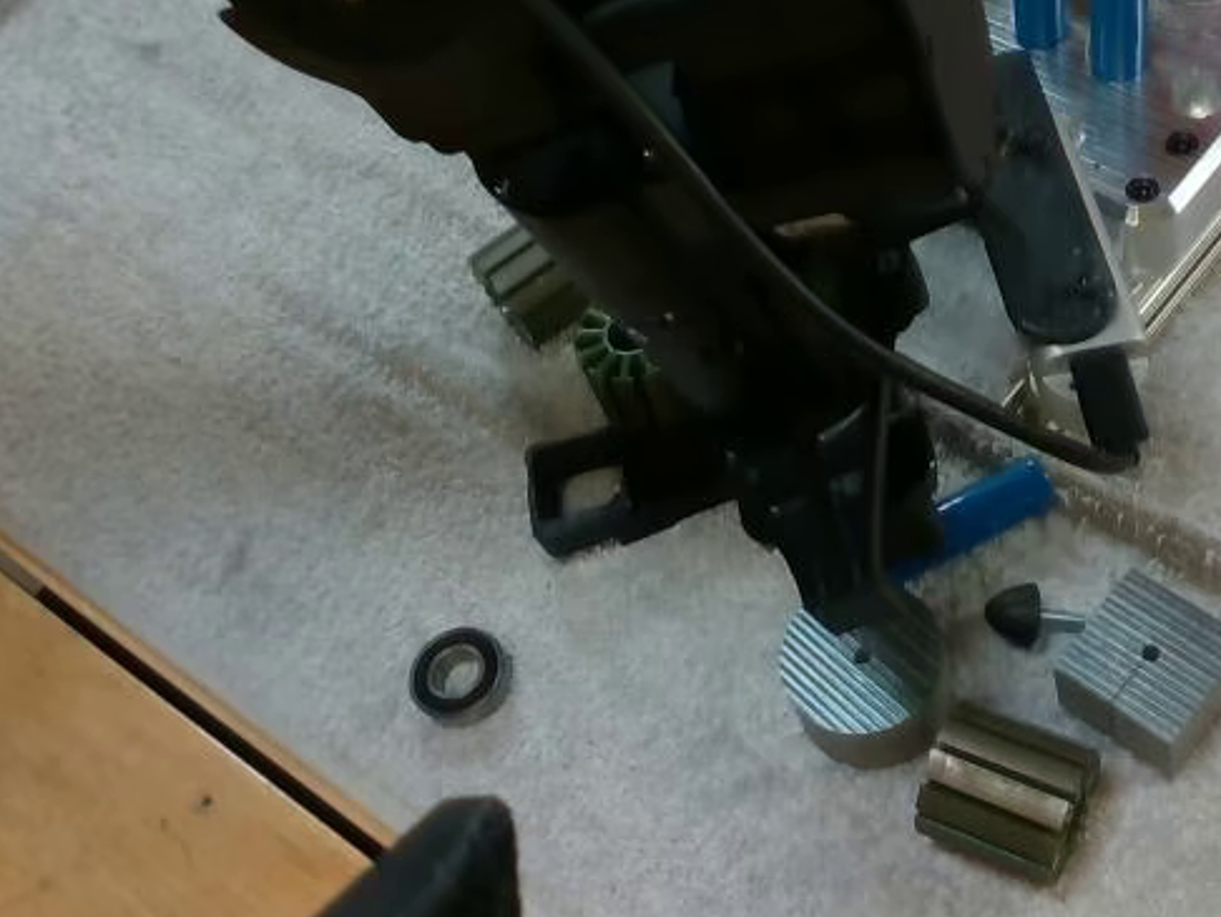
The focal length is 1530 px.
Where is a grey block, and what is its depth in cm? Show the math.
Location: (1154, 664)
Opposite edges: (1085, 627), (1218, 714)
Apparent size = sqrt((1218 - 1085)**2 + (714 - 627)**2) = 159 px
True size ~ 4.4 cm
Distance from the camera = focal length * true size / apparent size = 1530 * 4.4 / 159 = 42.3 cm
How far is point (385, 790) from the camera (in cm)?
48.0
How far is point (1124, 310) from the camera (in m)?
0.35
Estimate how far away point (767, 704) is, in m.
0.47
